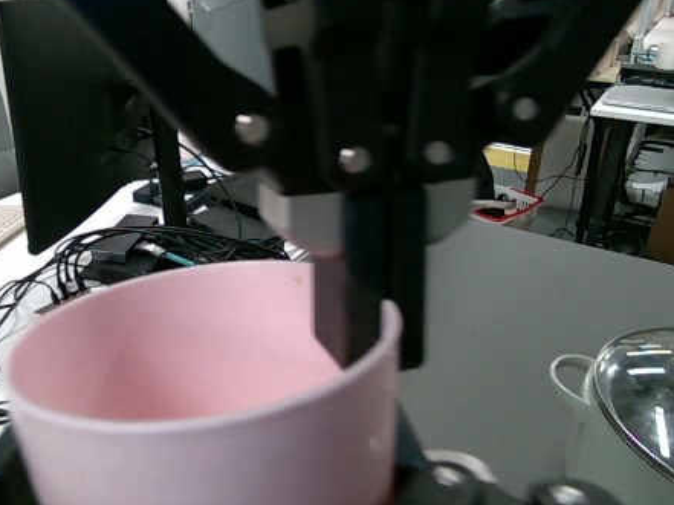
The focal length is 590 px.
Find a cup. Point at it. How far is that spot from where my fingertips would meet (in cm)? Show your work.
Where the fingertips would meet: at (215, 432), depth ≈ 16.4 cm
Cup: at (191, 430), depth ≈ 8.5 cm
Forward = object depth - fingertip depth = 8.5 - 16.4 = -7.9 cm
Right of the fingertips ≈ 0.2 cm
Down from the fingertips ≈ -3.0 cm
Distance = sqrt(forward^2 + right^2 + down^2) = sqrt((-7.9)^2 + 0.2^2 + (-3.0)^2) = 8.5 cm
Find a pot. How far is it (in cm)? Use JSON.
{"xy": [653, 439], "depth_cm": 46.3}
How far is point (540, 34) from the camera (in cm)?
11.9
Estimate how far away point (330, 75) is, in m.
0.106
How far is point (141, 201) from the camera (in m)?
1.271
